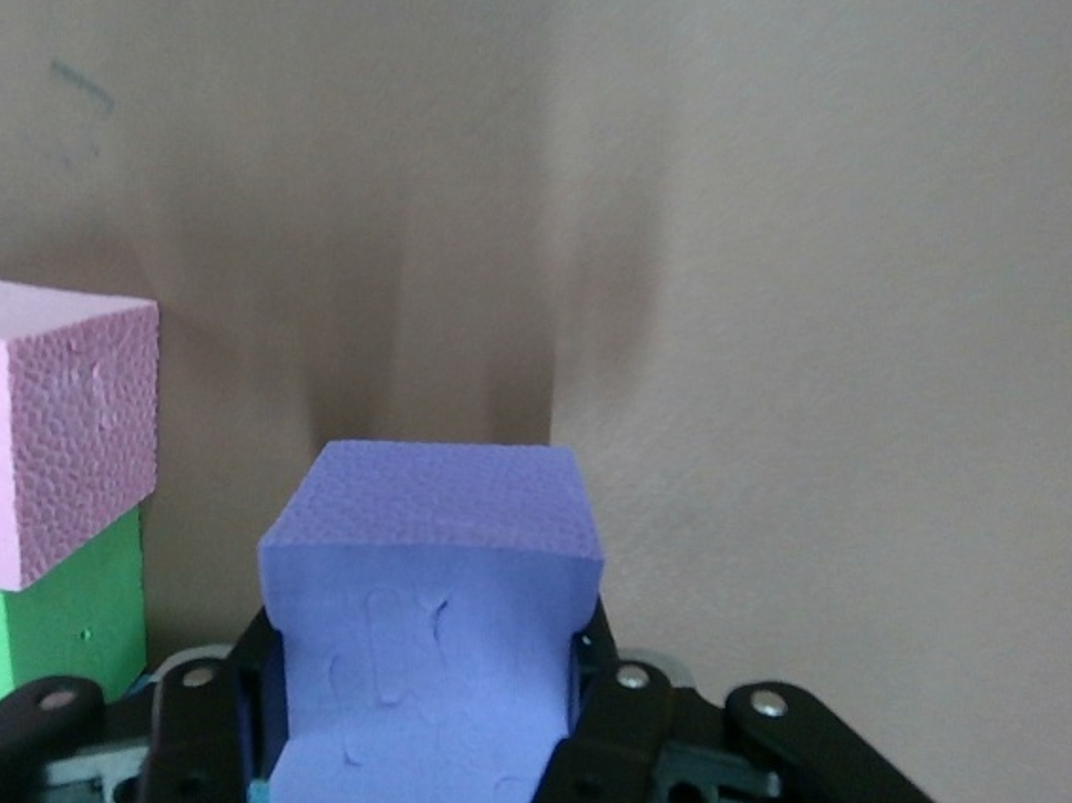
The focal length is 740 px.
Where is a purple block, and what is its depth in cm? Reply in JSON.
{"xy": [428, 571], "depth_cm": 12.8}
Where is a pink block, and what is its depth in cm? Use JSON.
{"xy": [12, 391], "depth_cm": 15.6}
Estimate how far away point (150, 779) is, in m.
0.084
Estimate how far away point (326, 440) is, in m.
0.214
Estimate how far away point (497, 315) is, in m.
0.203
